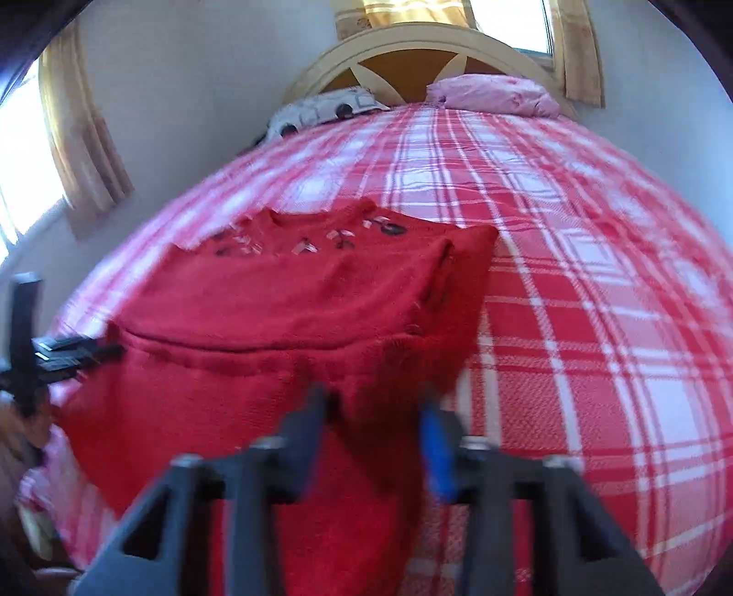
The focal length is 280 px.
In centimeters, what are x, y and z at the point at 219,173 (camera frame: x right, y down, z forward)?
(-53.6, -51.1, 81.2)

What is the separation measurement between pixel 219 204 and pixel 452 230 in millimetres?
478

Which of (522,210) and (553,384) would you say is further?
(522,210)

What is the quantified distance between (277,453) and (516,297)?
17.2cm

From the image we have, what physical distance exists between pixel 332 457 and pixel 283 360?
2.59 inches

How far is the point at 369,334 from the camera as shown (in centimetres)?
14.4

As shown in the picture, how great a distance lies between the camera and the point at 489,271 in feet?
0.64

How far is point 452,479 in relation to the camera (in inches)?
2.53

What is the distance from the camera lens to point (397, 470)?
10.7cm

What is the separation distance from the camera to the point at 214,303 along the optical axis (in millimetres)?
216

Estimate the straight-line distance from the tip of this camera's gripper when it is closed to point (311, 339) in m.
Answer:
0.05

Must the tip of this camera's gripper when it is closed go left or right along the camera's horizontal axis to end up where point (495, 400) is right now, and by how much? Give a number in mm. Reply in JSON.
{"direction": "right", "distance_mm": 62}

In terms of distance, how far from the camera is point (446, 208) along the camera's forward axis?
11.28 inches

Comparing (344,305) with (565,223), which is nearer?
(344,305)

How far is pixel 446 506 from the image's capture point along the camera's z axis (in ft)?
0.31

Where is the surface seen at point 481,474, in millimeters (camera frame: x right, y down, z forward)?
(30, 42, 63)

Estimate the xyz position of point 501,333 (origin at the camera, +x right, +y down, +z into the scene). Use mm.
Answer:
(79, 10, 155)

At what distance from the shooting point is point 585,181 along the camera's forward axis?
31.2 centimetres

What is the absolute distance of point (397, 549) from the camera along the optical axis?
0.275 feet

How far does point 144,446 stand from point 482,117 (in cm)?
113.9

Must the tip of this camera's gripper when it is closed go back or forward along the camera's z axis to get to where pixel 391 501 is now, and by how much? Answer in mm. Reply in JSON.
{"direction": "back", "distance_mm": 31}

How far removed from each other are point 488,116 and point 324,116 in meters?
0.73

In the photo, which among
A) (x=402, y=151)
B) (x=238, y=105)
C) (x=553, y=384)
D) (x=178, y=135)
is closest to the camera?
(x=553, y=384)

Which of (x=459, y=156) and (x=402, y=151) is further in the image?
(x=402, y=151)

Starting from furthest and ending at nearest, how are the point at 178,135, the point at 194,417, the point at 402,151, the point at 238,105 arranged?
1. the point at 238,105
2. the point at 178,135
3. the point at 402,151
4. the point at 194,417

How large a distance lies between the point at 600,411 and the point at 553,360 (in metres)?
0.04

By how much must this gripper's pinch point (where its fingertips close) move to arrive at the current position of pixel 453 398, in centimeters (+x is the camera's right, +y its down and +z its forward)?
(4.1, 0.5, 0.3)
